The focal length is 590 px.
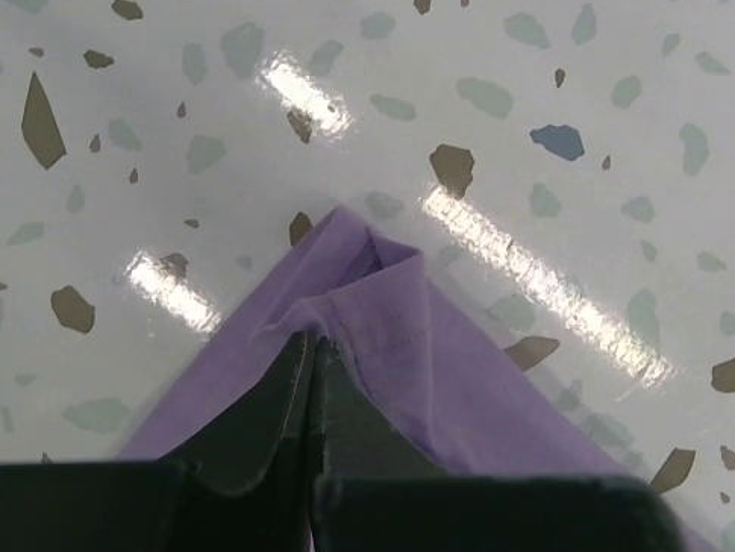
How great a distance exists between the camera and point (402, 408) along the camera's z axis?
20.6 centimetres

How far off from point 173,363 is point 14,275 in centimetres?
6.7

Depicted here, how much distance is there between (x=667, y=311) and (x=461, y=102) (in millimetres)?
107

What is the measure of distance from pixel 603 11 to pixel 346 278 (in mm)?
128

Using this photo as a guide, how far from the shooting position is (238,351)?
210 mm

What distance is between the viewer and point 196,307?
215 millimetres

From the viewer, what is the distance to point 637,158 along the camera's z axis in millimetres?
210

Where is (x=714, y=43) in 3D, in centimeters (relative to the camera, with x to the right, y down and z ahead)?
(12.1, -8.1, 20.4)

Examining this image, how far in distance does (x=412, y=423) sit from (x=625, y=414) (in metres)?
0.082

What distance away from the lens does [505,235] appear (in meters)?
0.213

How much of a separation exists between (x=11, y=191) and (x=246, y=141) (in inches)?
3.46

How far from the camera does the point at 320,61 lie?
202mm

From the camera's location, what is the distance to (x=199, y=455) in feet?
0.249

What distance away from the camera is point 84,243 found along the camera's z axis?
21.1cm

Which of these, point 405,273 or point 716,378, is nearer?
point 405,273

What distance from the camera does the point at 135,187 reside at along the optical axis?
20.8 cm

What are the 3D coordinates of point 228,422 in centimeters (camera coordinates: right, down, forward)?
(-2.1, 2.2, 9.0)

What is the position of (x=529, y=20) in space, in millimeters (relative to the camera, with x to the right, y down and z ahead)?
(56, -88, 201)

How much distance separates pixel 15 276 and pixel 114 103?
74mm
